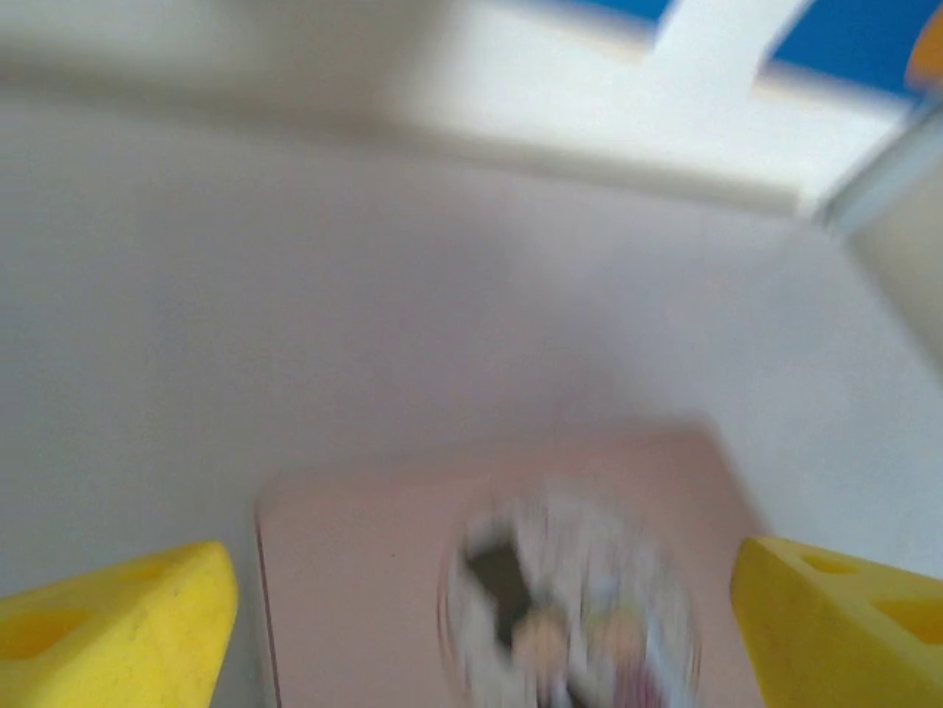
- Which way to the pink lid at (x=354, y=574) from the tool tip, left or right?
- Easy: left.
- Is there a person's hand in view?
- No, there is no person's hand in view.
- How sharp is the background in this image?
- Quite blurry and out of focus.
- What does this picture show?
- Two yellow gripper fingers are on either side of a flat pink object with a round cartoon-like picture on it, resting on a pale grey surface.
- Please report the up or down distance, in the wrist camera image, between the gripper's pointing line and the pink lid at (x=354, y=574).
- It's 9.5 centimetres down.
